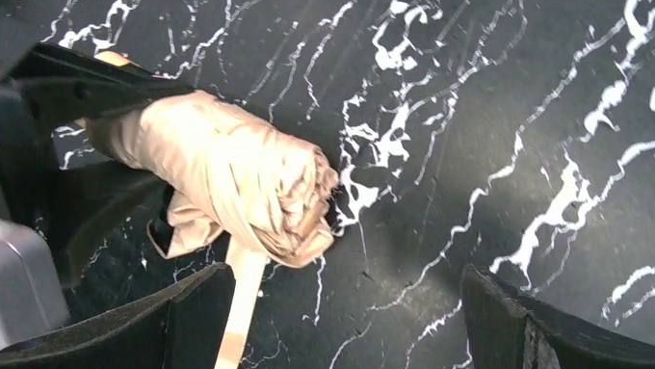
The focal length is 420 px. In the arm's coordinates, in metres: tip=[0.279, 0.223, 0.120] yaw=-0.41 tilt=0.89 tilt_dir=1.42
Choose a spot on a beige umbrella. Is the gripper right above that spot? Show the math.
Beige umbrella: pixel (250, 175)
Where the gripper would land: (404, 248)
Error right in the image ≈ -0.067 m
Error up in the image ≈ 0.041 m
Image right, in the arm's axes = (cos(yaw), sin(yaw)) = (cos(-0.41), sin(-0.41)) = (0.917, -0.399)
Image up, in the arm's axes = (-sin(yaw), cos(yaw)) = (0.399, 0.917)
Move = error right × image right + error up × image up = -0.067 × (0.917, -0.399) + 0.041 × (0.399, 0.917) = (-0.045, 0.064) m
Goal = tip + move = (0.279, 0.223) + (-0.045, 0.064) = (0.234, 0.287) m
Length of the move = √((-0.045)² + 0.064²) = 0.078 m
Lined up (within 0.02 m)? 0.078 ≥ 0.02, so no
